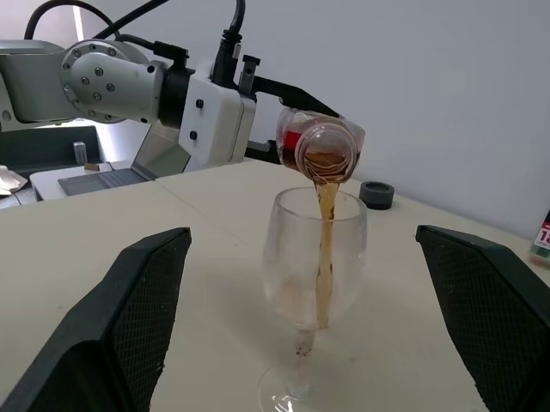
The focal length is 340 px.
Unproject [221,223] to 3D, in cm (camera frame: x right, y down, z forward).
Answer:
(-8.5, 2.8, 56.5)

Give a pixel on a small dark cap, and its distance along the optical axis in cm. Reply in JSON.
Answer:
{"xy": [376, 194], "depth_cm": 65.5}

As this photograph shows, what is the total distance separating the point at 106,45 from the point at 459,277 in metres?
0.264

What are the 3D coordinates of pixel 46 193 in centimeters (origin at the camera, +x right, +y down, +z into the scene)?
(-57.2, -3.4, 84.8)

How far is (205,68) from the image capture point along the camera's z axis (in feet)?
0.782

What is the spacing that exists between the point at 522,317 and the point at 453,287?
23 millimetres

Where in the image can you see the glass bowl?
[314, 257]

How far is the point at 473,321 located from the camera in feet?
0.247

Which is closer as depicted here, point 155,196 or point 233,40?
point 233,40

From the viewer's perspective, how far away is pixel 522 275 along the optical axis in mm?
67

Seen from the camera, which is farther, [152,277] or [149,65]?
[149,65]

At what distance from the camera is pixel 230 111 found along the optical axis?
0.211m

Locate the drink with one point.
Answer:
[324, 241]

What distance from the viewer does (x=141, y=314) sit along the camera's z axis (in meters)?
0.067

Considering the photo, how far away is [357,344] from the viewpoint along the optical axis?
33.1cm

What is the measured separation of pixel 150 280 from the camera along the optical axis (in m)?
0.072

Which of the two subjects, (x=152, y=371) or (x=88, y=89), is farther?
(x=88, y=89)

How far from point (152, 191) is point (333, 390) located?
0.550 m

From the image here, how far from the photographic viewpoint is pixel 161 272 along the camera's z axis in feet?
0.255

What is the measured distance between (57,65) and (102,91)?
3.6cm
